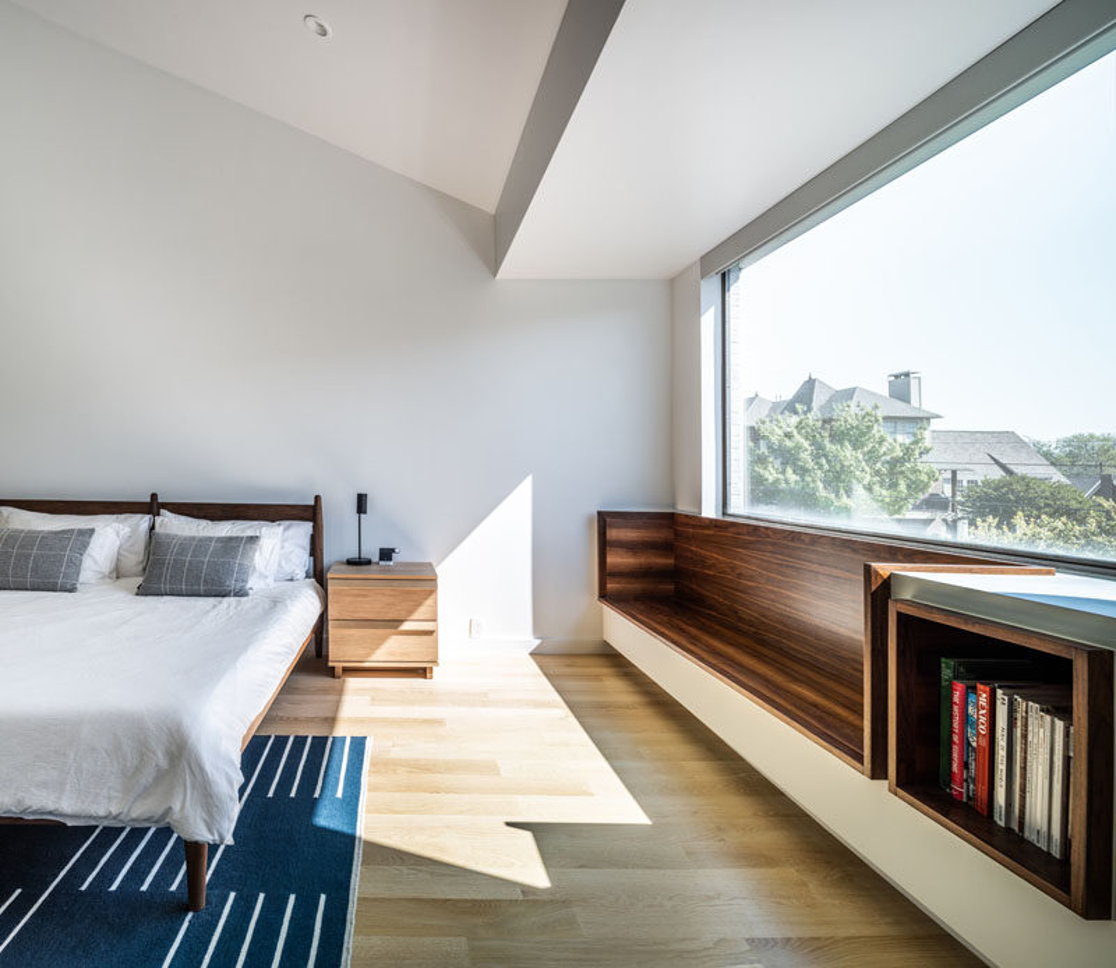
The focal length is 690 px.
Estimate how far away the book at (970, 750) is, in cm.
149.8
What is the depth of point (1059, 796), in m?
1.28
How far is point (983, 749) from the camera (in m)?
1.46
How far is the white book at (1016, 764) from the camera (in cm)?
138.5
